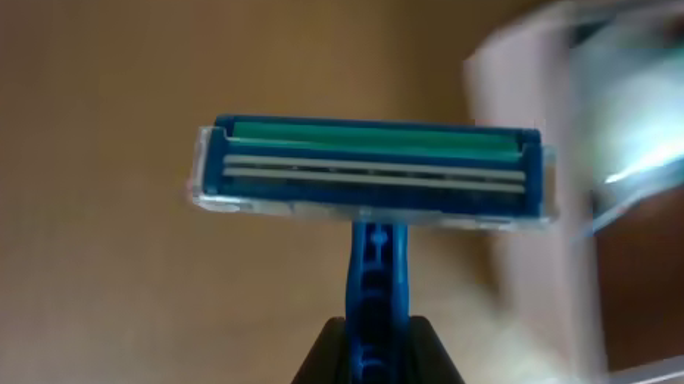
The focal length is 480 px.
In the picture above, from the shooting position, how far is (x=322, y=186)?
0.07 metres

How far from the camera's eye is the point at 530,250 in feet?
0.88

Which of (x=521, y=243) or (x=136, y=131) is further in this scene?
(x=136, y=131)

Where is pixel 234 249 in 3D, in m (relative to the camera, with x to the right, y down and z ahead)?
(-0.067, 0.036, 0.309)

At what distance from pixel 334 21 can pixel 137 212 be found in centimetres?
17.0

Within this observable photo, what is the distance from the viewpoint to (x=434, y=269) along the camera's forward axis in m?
0.32

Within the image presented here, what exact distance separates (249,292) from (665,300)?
0.29 meters

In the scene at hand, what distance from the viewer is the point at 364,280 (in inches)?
3.32

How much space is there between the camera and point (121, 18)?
29.2cm

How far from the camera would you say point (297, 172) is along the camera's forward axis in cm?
7.4

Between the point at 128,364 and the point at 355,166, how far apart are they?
29.3 centimetres

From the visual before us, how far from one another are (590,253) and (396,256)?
297mm

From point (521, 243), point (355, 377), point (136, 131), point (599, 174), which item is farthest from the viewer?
point (136, 131)

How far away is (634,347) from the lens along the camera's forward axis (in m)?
0.27

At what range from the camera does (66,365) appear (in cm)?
30.7

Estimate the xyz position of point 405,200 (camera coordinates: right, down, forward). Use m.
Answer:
(0.009, 0.001, 0.070)

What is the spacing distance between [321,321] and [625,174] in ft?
0.66

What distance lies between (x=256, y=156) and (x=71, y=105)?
26.8 centimetres

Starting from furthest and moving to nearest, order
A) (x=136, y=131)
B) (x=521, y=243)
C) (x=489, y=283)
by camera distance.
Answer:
(x=489, y=283)
(x=136, y=131)
(x=521, y=243)

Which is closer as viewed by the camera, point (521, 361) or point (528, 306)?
point (528, 306)

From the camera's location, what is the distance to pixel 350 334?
0.08 metres

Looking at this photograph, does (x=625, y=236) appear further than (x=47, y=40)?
Yes

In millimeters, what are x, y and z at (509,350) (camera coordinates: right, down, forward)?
(118, 112, 331)
